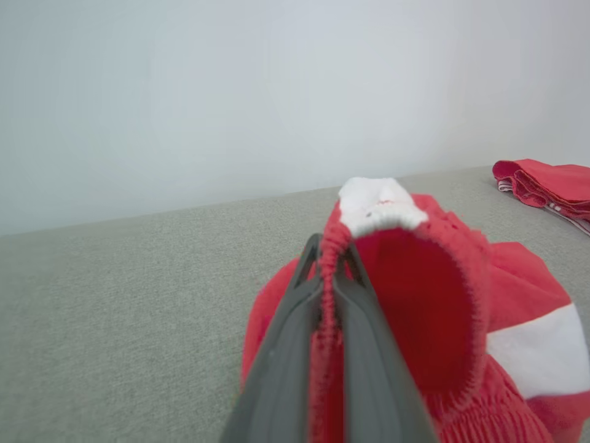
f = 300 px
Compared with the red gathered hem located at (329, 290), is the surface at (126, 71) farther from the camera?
Yes
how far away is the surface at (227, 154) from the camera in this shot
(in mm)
461 mm
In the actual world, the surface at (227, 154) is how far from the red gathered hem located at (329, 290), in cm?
41.8 cm
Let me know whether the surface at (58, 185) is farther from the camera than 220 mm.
Yes
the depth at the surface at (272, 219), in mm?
299 mm
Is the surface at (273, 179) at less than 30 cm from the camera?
No
